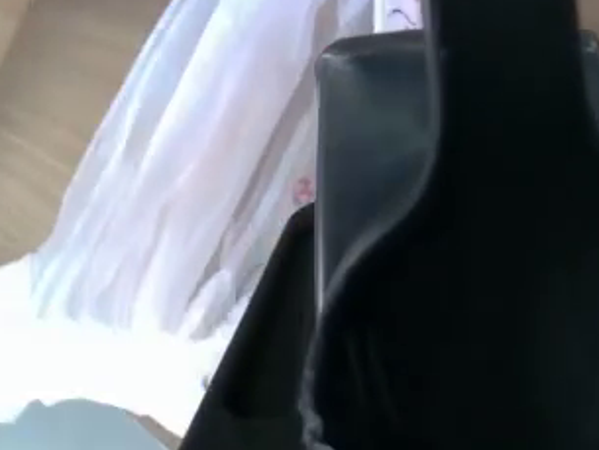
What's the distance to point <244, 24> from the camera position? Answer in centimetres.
41.1cm

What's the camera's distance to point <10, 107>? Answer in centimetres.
67.4cm

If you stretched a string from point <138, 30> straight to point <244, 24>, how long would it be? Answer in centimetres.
22.5cm

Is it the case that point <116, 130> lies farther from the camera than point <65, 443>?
No

